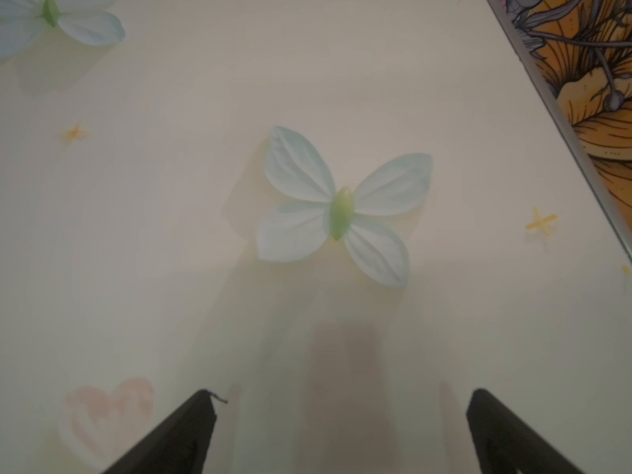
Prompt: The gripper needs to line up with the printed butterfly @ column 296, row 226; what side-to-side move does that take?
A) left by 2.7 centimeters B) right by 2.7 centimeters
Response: A

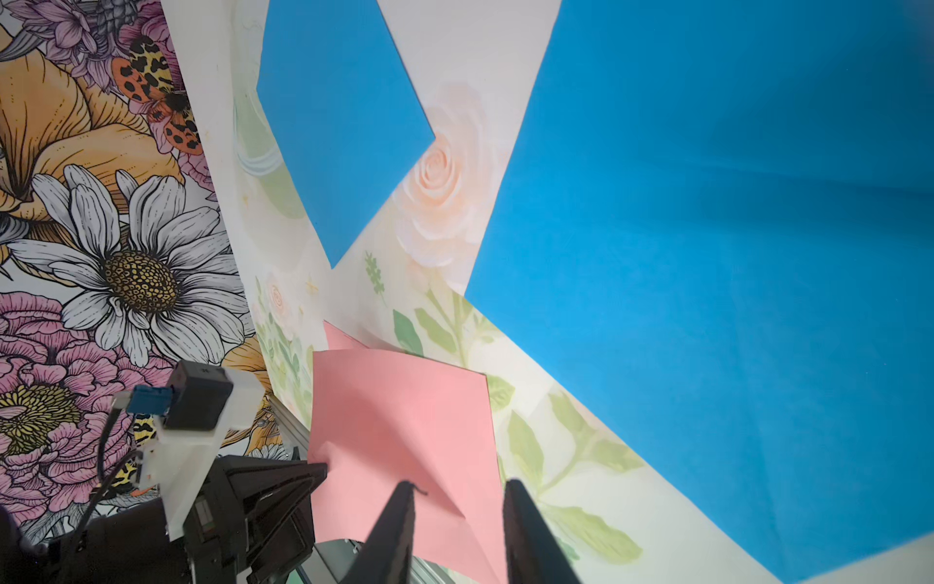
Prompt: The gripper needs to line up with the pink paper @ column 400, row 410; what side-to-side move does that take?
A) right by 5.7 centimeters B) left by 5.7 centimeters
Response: B

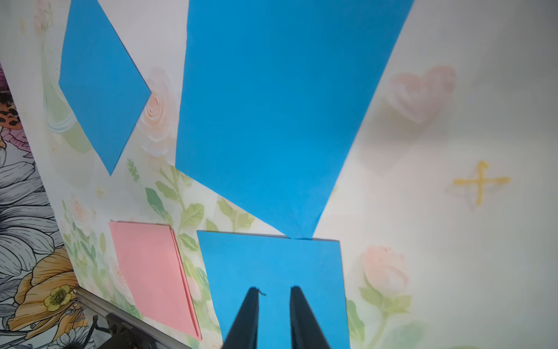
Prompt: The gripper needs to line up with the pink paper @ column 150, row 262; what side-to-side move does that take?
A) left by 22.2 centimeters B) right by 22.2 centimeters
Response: A

